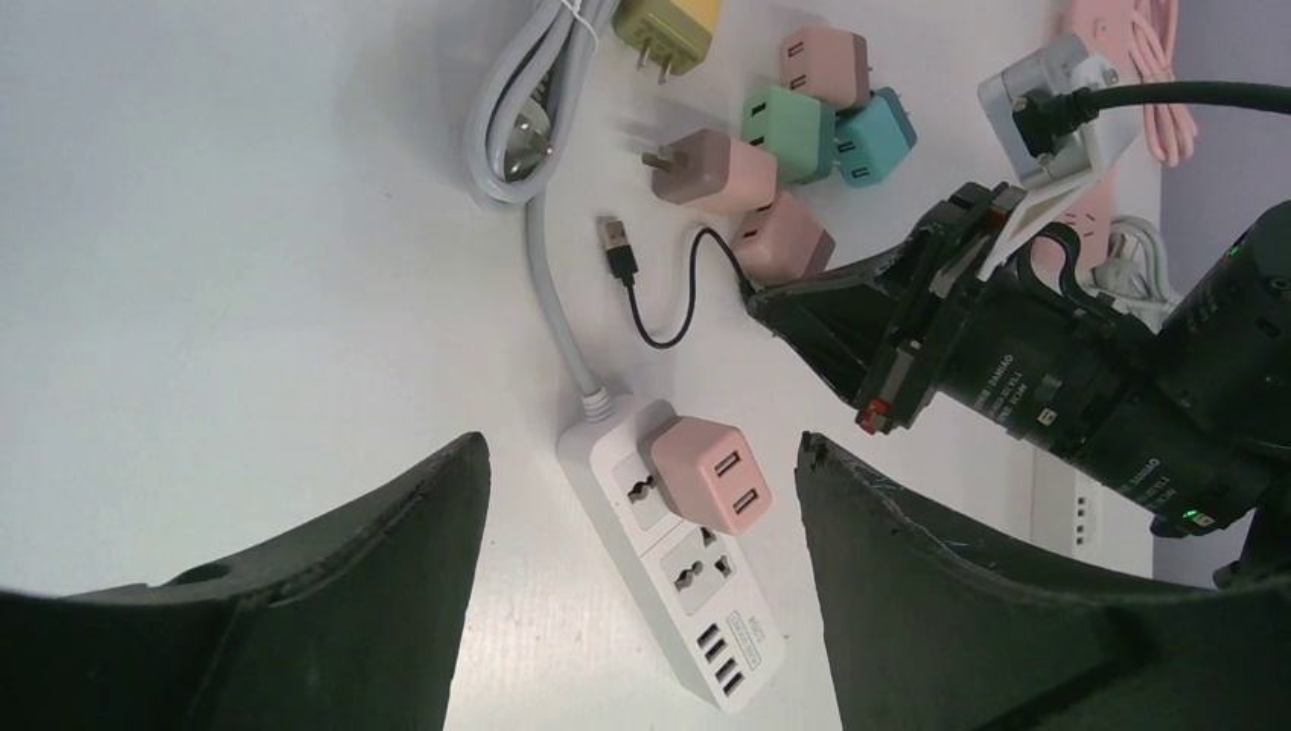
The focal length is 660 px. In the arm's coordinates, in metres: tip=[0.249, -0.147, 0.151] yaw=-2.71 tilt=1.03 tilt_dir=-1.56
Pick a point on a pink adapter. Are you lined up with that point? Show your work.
Pink adapter: pixel (696, 450)
Going straight down, the gripper lands at: (452, 417)
Gap right in the picture ~ 0.076 m
Gap up in the picture ~ -0.013 m
Picture right, in the arm's axes = (cos(yaw), sin(yaw)) = (cos(-2.71), sin(-2.71)) = (-0.908, -0.418)
Picture up, in the arm's axes = (-sin(yaw), cos(yaw)) = (0.418, -0.908)
Move = gap right * picture right + gap up * picture up = 0.076 * (-0.908, -0.418) + (-0.013) * (0.418, -0.908) = (-0.074, -0.020) m
Goal = tip + move = (0.249, -0.147) + (-0.074, -0.020) = (0.175, -0.167) m
Distance to move = sqrt((-0.074)**2 + (-0.020)**2) = 0.077 m
Lined up (within 0.02 m)? 0.077 >= 0.02, so no
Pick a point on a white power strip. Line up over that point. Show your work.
White power strip: pixel (684, 567)
Going straight down, the gripper lands at: (452, 417)
Gap right in the picture ~ 0.098 m
Gap up in the picture ~ -0.071 m
Picture right, in the arm's axes = (cos(yaw), sin(yaw)) = (cos(-2.71), sin(-2.71)) = (-0.908, -0.418)
Picture up, in the arm's axes = (-sin(yaw), cos(yaw)) = (0.418, -0.908)
Move = gap right * picture right + gap up * picture up = 0.098 * (-0.908, -0.418) + (-0.071) * (0.418, -0.908) = (-0.119, 0.024) m
Goal = tip + move = (0.249, -0.147) + (-0.119, 0.024) = (0.130, -0.123) m
Distance to move = sqrt((-0.119)**2 + 0.024**2) = 0.121 m
Lined up before moving (within 0.02 m)? 0.121 >= 0.02, so no
